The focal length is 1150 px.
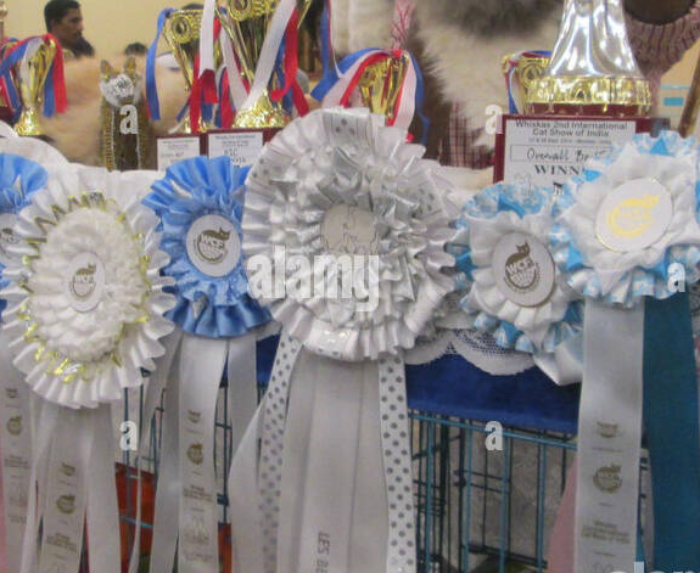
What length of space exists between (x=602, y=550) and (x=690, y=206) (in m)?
0.24

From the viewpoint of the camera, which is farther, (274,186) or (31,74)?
(31,74)

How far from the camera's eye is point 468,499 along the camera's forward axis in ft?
4.16

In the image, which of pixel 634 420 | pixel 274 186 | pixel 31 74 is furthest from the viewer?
pixel 31 74

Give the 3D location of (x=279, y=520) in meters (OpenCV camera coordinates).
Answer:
(-0.06, 0.20, 0.96)

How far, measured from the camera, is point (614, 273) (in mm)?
746

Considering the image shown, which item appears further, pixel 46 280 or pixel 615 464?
pixel 46 280

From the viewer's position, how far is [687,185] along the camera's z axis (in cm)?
74

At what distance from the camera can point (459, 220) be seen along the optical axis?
87cm

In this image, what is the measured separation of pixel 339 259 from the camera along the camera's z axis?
889 mm

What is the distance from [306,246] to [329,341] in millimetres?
76

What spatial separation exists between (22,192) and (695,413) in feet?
2.19

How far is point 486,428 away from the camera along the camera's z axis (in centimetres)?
94

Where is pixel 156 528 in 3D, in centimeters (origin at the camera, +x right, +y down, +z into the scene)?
(-19, 23, 110)

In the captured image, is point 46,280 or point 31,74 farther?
point 31,74

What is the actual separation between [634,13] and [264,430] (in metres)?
0.57

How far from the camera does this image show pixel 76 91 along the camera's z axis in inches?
60.9

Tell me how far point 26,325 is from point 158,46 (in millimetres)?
390

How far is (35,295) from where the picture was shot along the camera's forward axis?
1070 millimetres

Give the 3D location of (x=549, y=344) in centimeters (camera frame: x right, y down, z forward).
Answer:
(14, 4, 81)

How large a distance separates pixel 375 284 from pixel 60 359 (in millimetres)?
346

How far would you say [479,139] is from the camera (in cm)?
124

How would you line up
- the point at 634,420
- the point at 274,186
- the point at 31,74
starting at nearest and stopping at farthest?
the point at 634,420 → the point at 274,186 → the point at 31,74
